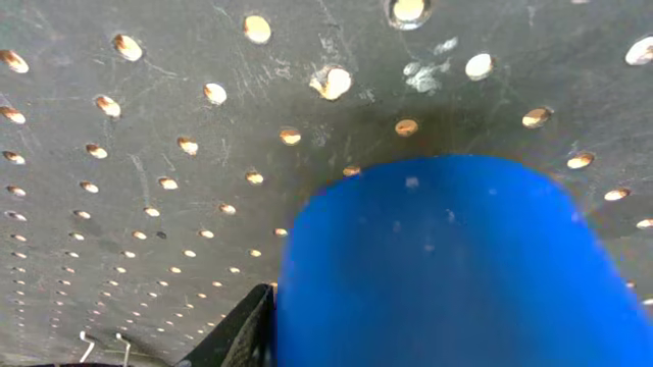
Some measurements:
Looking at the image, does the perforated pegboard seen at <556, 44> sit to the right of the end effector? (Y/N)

Y

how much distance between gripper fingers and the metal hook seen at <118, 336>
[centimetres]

20.0 centimetres, roughly.

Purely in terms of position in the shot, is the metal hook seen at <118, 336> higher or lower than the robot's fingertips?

The metal hook seen at <118, 336> is lower in the shot.

